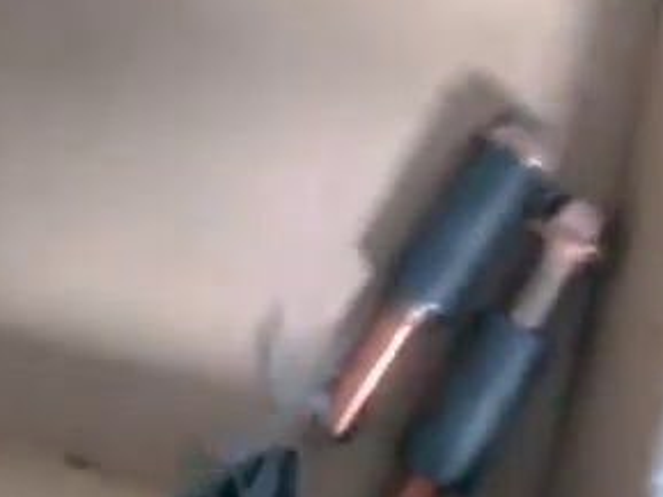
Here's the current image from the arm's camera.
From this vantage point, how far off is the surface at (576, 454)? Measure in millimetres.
210mm.
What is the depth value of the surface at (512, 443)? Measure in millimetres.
222mm.
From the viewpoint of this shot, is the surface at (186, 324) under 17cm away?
No.
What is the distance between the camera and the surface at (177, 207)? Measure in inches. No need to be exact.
9in.
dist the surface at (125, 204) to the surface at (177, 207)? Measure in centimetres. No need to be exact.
1cm.
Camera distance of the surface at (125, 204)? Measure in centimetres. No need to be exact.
22cm.
